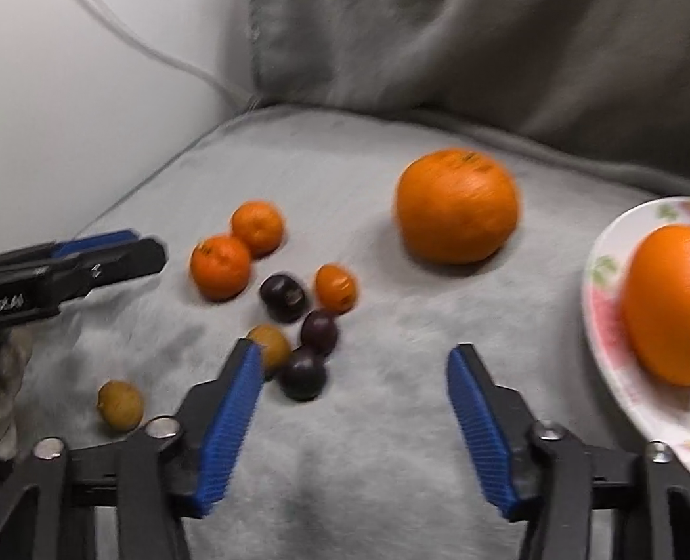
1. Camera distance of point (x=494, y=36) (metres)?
0.240 meters
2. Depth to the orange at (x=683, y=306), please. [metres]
0.118 meters
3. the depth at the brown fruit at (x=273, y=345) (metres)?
0.197 meters
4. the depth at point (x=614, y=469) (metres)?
0.064 meters
